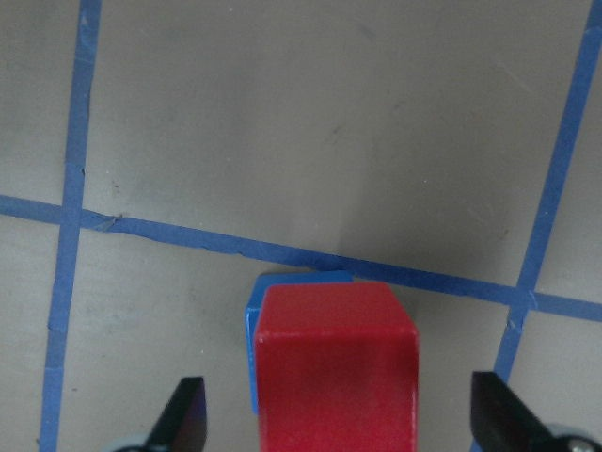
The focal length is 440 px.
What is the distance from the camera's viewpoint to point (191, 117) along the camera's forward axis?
0.214 meters

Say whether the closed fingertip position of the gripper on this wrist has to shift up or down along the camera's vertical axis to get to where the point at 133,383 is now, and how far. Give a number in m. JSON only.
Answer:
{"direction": "down", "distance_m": 0.028}

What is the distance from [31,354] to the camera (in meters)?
0.234

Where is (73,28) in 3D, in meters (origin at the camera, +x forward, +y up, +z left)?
(0.206, 0.094, 0.109)

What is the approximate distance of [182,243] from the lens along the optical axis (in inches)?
8.82

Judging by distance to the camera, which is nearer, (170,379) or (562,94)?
(562,94)

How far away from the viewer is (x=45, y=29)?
0.206 m

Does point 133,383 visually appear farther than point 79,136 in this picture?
Yes

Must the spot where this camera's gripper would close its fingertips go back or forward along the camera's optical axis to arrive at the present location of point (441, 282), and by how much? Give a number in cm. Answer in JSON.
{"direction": "forward", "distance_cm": 6.8}

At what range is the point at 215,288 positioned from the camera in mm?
228

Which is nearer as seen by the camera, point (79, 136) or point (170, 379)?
point (79, 136)

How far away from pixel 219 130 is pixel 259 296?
83 millimetres

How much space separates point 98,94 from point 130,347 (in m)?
0.131

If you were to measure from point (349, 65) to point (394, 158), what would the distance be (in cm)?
5.0

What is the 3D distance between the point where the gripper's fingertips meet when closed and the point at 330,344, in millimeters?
36

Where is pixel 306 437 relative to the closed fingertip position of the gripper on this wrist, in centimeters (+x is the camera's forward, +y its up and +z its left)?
(-2.5, -0.8, 1.1)

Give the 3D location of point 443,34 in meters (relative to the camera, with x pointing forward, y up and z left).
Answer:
(0.208, 0.091, -0.067)

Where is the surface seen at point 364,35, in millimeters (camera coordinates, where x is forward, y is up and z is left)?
(208, 91, -29)

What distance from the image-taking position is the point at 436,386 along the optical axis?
9.39 inches

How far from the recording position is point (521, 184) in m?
0.220

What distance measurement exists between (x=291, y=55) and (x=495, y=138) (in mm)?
108

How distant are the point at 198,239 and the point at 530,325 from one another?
0.594ft

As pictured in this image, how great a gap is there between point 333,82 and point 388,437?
15.5 cm

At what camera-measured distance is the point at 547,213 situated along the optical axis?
223 millimetres

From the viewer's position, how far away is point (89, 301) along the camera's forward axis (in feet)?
0.751
